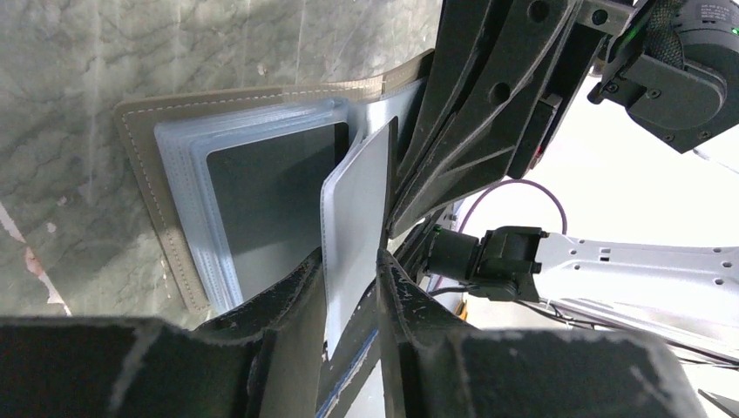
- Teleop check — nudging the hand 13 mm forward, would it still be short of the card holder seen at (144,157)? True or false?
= True
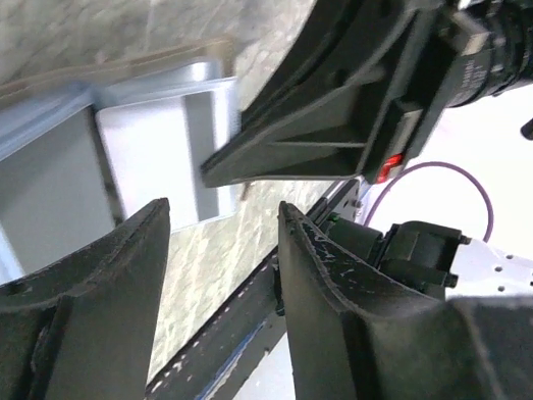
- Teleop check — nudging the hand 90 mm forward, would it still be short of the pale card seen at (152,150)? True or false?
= False
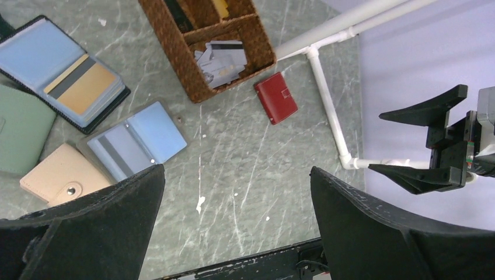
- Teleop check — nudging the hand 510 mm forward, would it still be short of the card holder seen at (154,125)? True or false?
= False
